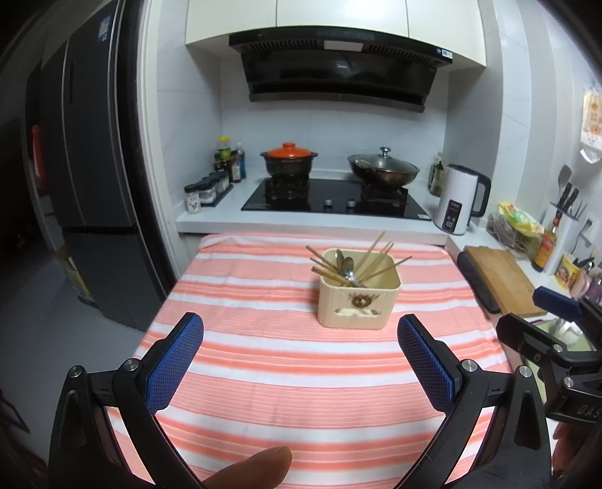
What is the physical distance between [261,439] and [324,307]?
0.289 meters

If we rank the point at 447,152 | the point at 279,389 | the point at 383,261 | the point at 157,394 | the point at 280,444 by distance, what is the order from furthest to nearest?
the point at 447,152 → the point at 383,261 → the point at 279,389 → the point at 280,444 → the point at 157,394

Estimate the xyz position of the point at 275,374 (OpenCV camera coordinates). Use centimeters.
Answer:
(-4.4, 23.6, 39.3)

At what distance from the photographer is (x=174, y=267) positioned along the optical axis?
853mm

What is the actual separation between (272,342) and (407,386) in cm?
29.0

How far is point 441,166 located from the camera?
102.4 centimetres

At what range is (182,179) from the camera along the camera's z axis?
830 mm

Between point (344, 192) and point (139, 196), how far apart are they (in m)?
0.863

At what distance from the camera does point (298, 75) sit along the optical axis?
0.840 metres

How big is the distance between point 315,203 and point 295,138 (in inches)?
19.01

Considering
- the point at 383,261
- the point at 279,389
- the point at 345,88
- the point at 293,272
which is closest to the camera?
the point at 279,389

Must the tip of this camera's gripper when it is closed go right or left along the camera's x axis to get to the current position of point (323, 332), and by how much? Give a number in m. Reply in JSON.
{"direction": "right", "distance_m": 0.052}

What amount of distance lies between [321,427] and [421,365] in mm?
333

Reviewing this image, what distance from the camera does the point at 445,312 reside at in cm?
49.9

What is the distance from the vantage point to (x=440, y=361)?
69 mm

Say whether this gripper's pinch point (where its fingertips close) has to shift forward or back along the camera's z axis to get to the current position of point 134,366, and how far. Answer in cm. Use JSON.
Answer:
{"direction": "back", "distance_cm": 6.8}

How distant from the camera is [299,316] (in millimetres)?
517

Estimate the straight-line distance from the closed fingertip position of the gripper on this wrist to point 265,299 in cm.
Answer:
44.4

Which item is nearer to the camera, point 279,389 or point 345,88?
point 279,389

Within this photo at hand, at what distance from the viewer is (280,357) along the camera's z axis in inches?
16.75

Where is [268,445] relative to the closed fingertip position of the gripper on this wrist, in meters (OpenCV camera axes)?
(-0.049, 0.282, 0.142)

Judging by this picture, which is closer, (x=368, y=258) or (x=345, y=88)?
(x=368, y=258)

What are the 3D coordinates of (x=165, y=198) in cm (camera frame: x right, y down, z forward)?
(-48.5, -18.2, 73.1)

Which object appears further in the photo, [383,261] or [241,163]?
[241,163]

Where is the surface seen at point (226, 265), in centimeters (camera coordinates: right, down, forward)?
(-21.7, 4.9, 66.9)

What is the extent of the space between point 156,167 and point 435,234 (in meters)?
1.007

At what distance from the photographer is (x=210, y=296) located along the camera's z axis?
0.561 meters
